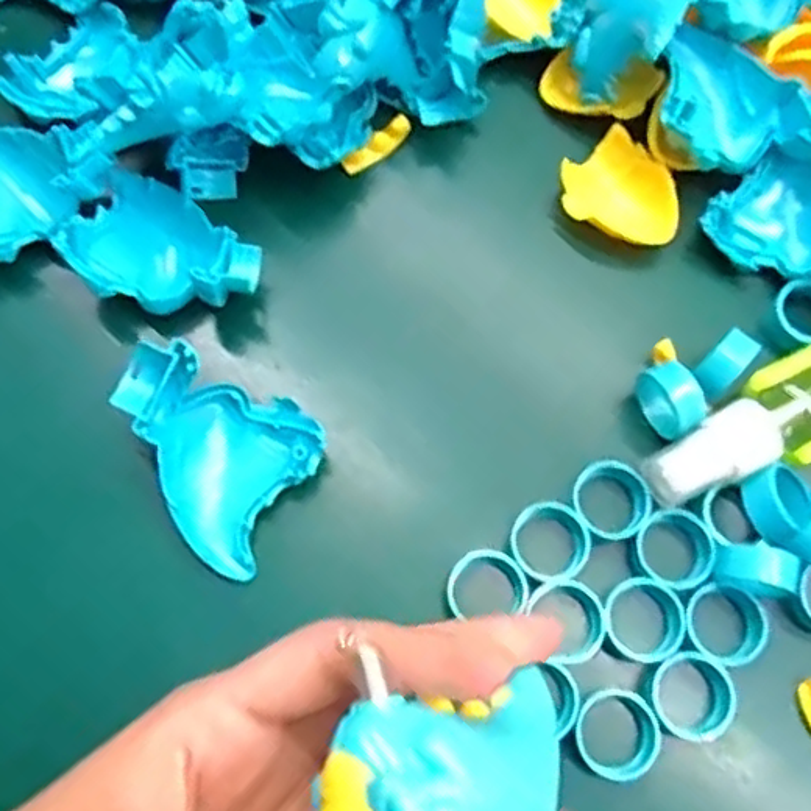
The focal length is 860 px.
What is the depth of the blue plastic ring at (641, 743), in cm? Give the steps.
Edges: (618, 688), (619, 783)
True size: about 3.0 cm
Size in the image = sqrt((619 - 618)^2 + (783 - 688)^2) = 95 px
Distance from the camera = focal length * true size / size in the image = 860 * 3.0 / 95 = 27.2 cm
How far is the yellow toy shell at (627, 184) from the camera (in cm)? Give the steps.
Edges: (619, 123), (619, 240)
True size: about 4.4 cm
Size in the image = 240 - 123 = 117 px
Distance from the camera = focal length * true size / size in the image = 860 * 4.4 / 117 = 32.3 cm
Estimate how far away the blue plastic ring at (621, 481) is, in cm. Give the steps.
Edges: (571, 501), (653, 502)
True size: about 2.8 cm
Size in the image = sqrt((653 - 571)^2 + (502 - 501)^2) = 82 px
Distance from the camera = focal length * true size / size in the image = 860 * 2.8 / 82 = 29.4 cm
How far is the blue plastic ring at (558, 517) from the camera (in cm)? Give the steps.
Edges: (507, 542), (592, 542)
True size: about 2.8 cm
Size in the image = 592 - 507 = 85 px
Distance from the camera = focal length * true size / size in the image = 860 * 2.8 / 85 = 28.3 cm
